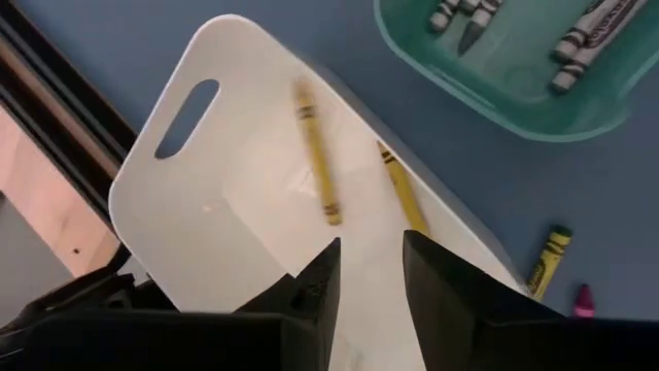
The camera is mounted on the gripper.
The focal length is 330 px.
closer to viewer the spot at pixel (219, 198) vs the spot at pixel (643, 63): The spot at pixel (643, 63)
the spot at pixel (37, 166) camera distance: 0.33 m
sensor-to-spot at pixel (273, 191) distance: 0.23 m
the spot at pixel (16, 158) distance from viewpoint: 0.34 m
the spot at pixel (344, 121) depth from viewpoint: 0.21 m
